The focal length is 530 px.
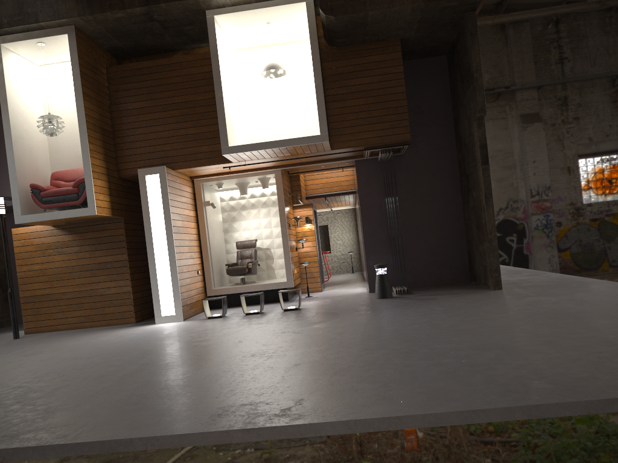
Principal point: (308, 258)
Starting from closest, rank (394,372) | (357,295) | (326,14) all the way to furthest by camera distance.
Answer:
(394,372) → (326,14) → (357,295)

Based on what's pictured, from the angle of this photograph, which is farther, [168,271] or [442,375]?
[168,271]

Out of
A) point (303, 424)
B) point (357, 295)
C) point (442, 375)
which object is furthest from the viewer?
point (357, 295)

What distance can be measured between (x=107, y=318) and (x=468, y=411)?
30.6 feet

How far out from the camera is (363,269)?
683 inches

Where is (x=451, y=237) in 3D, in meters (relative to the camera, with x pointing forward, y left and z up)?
(11.93, -3.19, 0.47)

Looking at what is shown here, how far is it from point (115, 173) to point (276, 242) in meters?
4.43

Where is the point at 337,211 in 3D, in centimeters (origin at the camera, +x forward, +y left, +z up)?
(2151, -115, 187)

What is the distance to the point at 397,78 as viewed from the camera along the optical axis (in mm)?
10553

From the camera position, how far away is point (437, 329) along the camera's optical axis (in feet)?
21.4

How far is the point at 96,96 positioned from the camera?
1049 centimetres

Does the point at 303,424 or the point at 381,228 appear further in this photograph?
the point at 381,228

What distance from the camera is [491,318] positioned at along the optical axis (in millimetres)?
6877

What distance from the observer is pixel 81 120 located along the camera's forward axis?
9912mm

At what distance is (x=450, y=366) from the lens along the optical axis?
15.3ft

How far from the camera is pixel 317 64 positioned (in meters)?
9.75

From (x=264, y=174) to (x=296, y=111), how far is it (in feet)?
5.14

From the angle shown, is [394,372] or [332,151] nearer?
[394,372]

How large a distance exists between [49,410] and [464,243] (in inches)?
370

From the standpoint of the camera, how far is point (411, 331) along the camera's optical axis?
6.56 m

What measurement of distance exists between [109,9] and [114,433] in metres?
8.37

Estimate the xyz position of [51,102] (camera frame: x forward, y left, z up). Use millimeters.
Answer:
(11191, 5389, 3270)

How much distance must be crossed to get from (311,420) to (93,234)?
8934 millimetres
